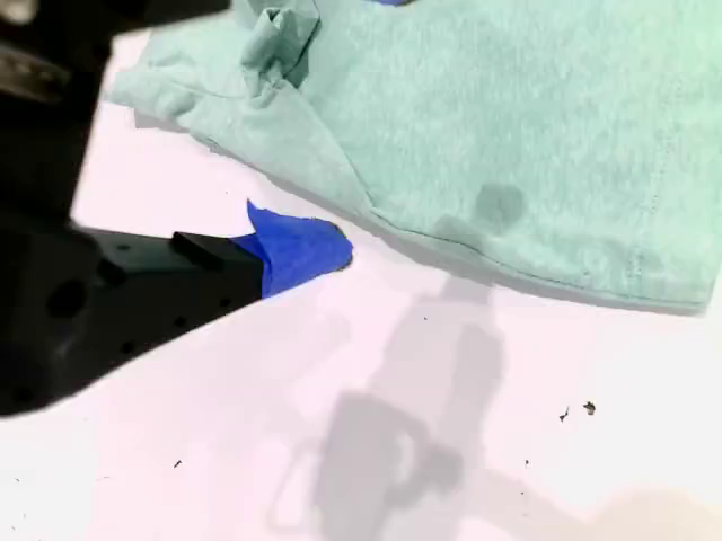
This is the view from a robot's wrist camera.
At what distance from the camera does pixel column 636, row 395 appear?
5.2 inches
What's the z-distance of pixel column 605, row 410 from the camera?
5.3 inches
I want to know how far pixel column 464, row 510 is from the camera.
5.7 inches
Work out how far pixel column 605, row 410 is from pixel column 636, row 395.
0.4 inches
